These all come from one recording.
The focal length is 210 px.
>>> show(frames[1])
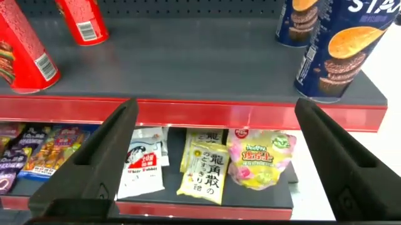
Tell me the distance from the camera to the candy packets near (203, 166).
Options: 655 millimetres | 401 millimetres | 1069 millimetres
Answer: 655 millimetres
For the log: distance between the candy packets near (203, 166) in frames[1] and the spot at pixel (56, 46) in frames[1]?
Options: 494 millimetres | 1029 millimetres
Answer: 494 millimetres
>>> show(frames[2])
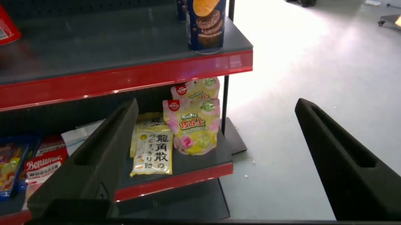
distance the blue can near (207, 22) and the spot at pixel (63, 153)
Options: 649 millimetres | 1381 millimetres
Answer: 649 millimetres
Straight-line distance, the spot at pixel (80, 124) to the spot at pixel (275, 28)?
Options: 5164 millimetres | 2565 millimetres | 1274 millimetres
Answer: 2565 millimetres
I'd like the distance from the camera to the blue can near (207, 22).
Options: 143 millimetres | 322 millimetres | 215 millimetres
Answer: 322 millimetres
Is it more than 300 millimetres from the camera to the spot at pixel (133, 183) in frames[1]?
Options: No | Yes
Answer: Yes
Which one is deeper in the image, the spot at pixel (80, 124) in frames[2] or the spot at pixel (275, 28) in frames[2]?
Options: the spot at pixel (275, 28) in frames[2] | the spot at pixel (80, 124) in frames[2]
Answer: the spot at pixel (275, 28) in frames[2]
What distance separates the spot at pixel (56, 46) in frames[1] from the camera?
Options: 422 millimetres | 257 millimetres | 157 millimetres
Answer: 422 millimetres
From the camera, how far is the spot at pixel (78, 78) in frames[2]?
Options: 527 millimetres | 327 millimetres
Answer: 327 millimetres
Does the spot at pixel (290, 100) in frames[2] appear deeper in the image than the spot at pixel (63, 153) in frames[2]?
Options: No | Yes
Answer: Yes
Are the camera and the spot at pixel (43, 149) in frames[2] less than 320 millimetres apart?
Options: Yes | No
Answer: No
